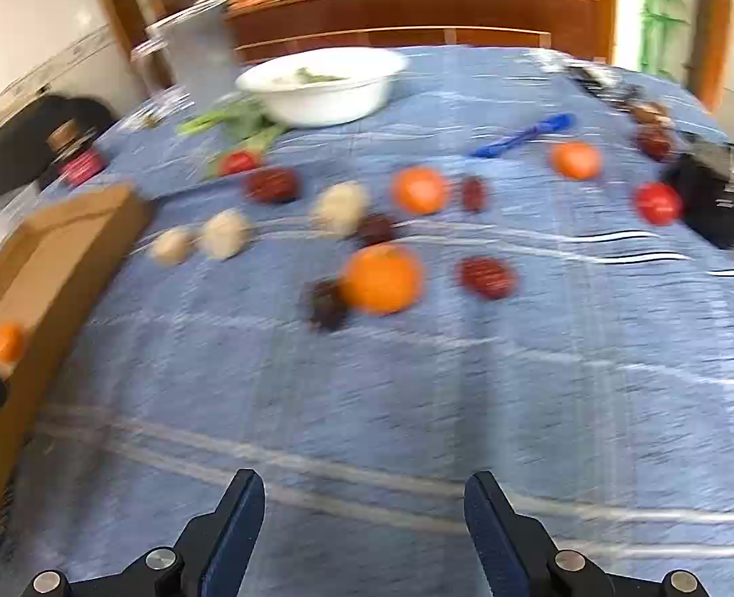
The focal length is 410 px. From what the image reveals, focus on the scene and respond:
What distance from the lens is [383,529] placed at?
13.9cm

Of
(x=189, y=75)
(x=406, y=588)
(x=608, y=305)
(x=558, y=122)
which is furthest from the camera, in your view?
(x=189, y=75)

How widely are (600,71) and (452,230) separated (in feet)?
1.31

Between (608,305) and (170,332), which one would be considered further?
(170,332)

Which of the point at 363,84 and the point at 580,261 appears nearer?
the point at 580,261

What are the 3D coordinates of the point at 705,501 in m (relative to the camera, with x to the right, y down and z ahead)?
(0.145, 0.077, 0.114)

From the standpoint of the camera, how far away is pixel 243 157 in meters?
0.31

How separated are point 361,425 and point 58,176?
1.37m

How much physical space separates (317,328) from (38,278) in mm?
318

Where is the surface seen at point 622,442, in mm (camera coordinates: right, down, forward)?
(109, 56, 143)

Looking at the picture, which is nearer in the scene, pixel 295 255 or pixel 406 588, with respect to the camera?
pixel 406 588

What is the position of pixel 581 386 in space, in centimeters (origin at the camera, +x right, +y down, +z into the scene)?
(9.7, 3.6, 16.5)

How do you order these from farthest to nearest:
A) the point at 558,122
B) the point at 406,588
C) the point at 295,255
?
the point at 558,122 → the point at 295,255 → the point at 406,588

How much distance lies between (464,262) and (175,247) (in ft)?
0.62

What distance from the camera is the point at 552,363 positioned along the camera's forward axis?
175 mm

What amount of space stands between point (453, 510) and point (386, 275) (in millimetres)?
108

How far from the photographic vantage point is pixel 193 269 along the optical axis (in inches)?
10.26

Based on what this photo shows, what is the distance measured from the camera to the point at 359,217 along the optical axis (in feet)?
0.81

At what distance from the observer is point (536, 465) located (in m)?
0.14

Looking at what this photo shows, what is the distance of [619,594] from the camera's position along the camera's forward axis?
0.06 metres

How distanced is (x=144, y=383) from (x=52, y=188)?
1.561 feet

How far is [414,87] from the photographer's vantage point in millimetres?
404

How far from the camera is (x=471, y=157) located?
292 mm
